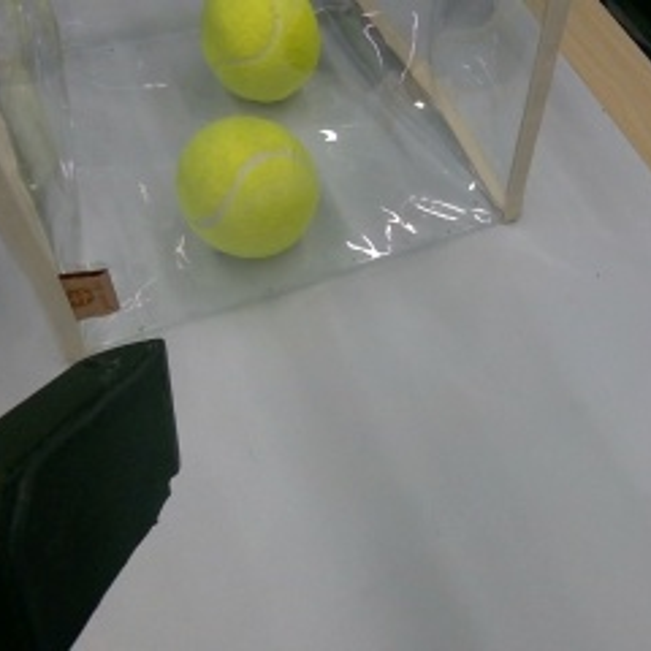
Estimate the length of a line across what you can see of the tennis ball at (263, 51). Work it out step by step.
Physical size ≈ 6.3 cm
Edges: (204, 51), (318, 51)
Apparent size = 318 - 204 = 114 px
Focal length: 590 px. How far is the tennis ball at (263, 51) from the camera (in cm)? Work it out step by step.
Distance = focal length · physical size / apparent size = 590 · 6.3 / 114 = 32.6 cm
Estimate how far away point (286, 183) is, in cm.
26.8
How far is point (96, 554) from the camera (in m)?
0.067
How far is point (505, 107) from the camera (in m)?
0.328
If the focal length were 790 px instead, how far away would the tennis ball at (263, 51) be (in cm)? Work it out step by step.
Distance = focal length · physical size / apparent size = 790 · 6.3 / 114 = 43.7 cm
